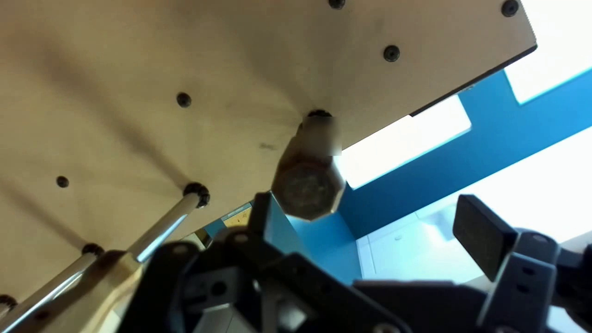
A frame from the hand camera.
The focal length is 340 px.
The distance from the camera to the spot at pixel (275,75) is 12.3 inches.
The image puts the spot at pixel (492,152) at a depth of 149.5 inches.
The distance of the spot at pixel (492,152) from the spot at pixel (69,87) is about 165.7 inches.
